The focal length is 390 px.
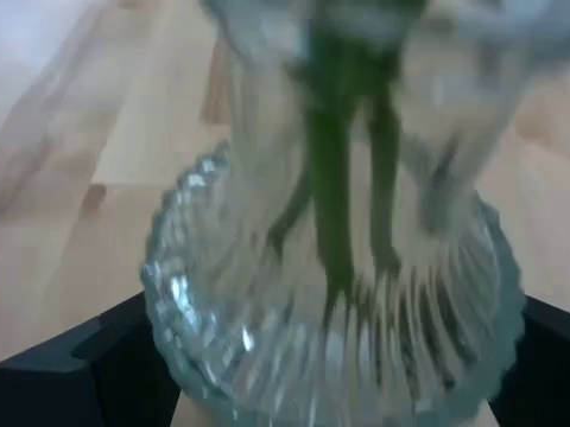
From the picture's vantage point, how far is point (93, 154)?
0.647ft

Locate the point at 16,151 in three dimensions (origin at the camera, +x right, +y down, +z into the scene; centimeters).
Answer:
(-13.7, -3.2, 19.6)

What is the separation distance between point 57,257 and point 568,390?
171 mm

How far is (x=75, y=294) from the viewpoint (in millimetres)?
148

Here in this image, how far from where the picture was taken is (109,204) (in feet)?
0.58

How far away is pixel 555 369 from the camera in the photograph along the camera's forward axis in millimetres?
66

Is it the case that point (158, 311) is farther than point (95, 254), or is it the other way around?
point (95, 254)

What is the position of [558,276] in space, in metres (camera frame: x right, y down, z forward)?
(0.116, 0.027, 0.160)

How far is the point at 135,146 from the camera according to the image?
201 mm

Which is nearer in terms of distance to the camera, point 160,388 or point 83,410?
point 83,410

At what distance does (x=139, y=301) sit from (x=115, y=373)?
0.78 inches

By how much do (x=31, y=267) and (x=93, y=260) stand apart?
2.4 centimetres

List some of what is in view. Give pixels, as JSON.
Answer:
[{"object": "vase", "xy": [336, 295]}]

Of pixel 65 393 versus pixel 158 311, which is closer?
pixel 65 393

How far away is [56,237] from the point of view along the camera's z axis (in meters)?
0.17

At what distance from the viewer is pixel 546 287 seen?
0.16m

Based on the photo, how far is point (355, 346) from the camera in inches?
2.67

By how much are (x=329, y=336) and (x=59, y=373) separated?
0.139 ft
